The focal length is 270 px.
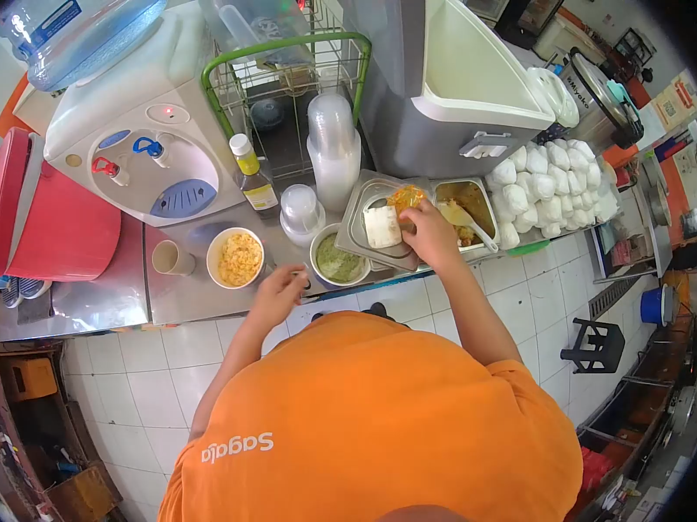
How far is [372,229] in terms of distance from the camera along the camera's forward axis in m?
0.510

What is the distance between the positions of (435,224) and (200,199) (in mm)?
478

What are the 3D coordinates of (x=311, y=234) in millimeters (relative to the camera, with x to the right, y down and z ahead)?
(-77, -55, 549)

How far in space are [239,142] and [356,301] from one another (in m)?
1.178

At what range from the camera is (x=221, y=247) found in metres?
0.555

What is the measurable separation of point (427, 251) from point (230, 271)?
40.9 cm

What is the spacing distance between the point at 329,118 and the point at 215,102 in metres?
0.172

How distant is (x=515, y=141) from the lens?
407 mm

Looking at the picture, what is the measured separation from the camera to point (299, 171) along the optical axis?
1.972 ft

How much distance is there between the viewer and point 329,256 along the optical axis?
1.839 ft

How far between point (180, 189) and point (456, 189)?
0.672 m

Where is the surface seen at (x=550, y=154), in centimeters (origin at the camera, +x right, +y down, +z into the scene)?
(65.1, -33.9, 62.5)

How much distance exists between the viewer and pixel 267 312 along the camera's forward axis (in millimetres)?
388

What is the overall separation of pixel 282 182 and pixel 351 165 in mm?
218

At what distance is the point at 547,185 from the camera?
0.535 metres

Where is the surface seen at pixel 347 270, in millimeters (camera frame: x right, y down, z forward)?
(-3, 21, 578)

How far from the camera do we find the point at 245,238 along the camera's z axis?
0.557 m

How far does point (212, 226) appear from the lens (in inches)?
25.20
